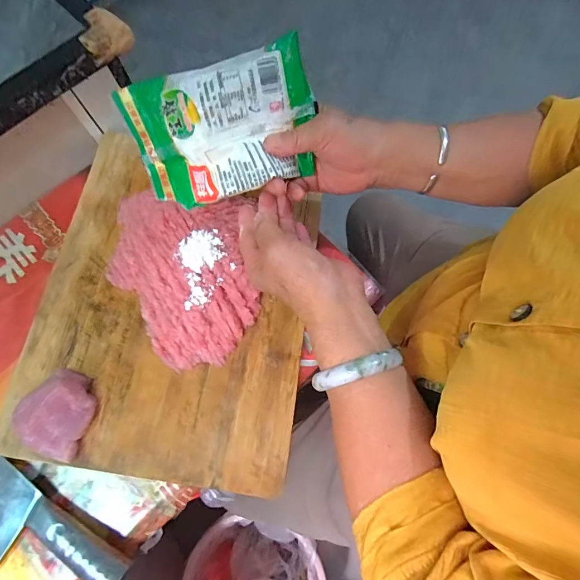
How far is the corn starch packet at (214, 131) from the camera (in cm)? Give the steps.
Opposite edges: (140, 155), (315, 100)
Real size ~ 16.3 cm
Apparent size = sqrt((315 - 140)**2 + (155 - 100)**2) = 183 px
Focal length ~ 370 px
Distance from the camera = focal length * real size / apparent size = 370 * 16.3 / 183 = 33.0 cm
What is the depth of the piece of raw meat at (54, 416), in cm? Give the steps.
Opposite edges: (75, 371), (35, 453)
Real size ~ 8.9 cm
Apparent size = sqrt((75 - 35)**2 + (453 - 371)**2) = 91 px
Distance from the camera = focal length * real size / apparent size = 370 * 8.9 / 91 = 36.2 cm
